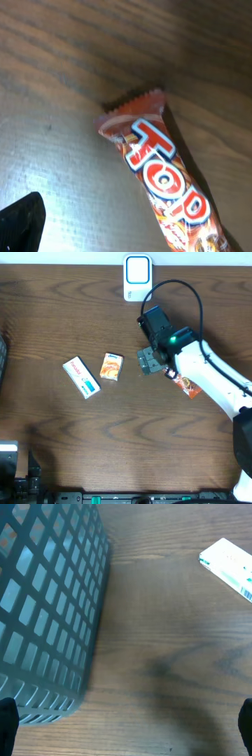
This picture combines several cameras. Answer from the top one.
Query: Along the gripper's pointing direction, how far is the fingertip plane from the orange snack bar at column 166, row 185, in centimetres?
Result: 5.2 centimetres
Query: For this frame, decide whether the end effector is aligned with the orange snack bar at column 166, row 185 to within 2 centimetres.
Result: No
